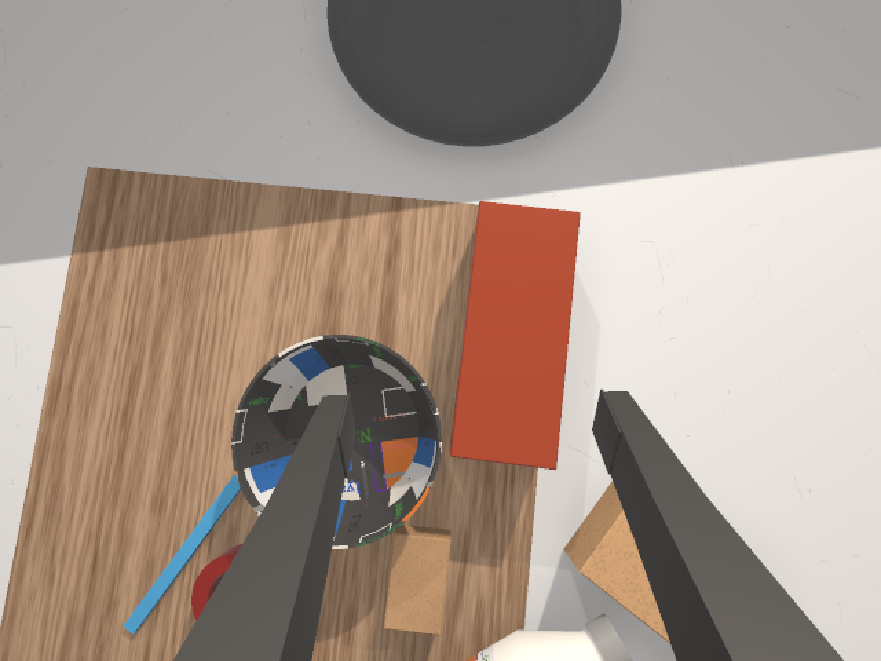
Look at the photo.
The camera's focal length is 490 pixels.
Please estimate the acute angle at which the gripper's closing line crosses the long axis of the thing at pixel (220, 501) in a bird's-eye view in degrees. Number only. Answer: 54
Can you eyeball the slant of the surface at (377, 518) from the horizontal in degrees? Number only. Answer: 74
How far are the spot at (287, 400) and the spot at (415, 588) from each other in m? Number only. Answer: 0.137
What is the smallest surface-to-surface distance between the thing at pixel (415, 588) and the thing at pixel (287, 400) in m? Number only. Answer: 0.015
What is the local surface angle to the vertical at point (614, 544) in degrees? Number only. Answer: 90
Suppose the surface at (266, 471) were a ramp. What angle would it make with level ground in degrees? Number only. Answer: 73
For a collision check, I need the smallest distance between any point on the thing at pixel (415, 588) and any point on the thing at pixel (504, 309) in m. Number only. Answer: 0.052
